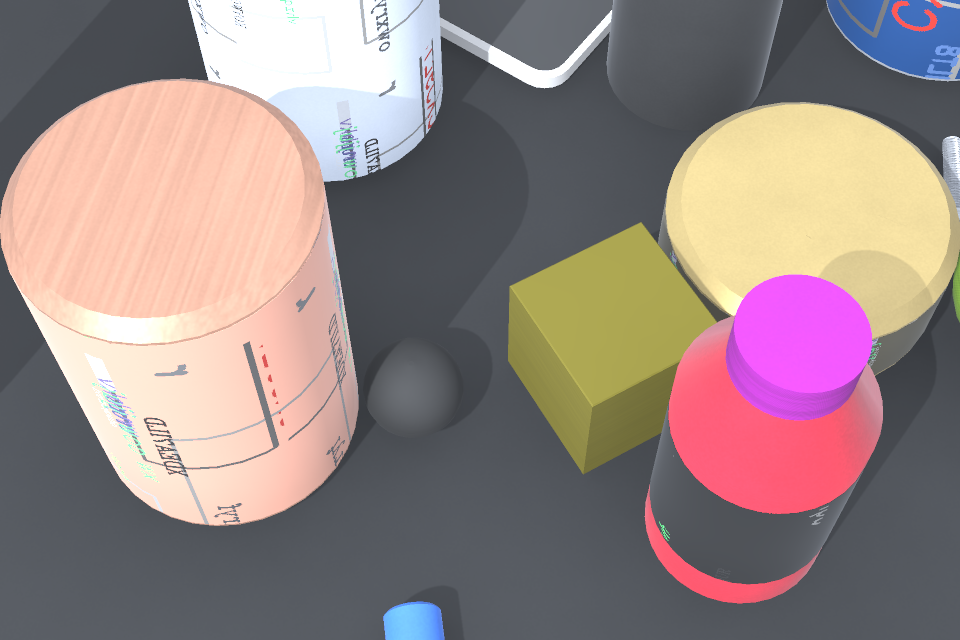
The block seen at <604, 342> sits 0.384 m from the camera.
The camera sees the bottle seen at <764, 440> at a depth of 0.323 m.
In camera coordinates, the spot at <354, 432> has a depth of 0.418 m.
